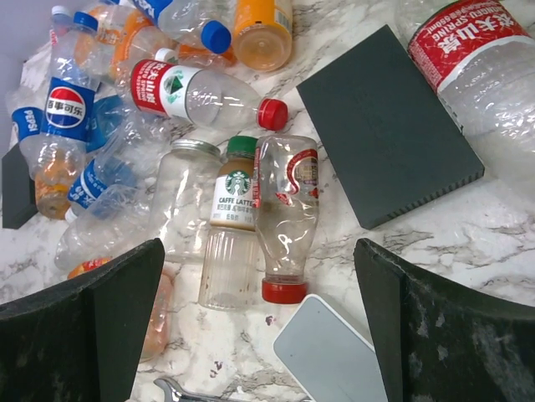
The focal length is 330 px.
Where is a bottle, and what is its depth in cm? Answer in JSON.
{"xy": [285, 182], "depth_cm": 28.7}
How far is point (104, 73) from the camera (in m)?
0.456
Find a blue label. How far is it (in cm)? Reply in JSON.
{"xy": [69, 102], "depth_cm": 43.0}
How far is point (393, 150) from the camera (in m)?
0.270
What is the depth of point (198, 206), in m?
0.336
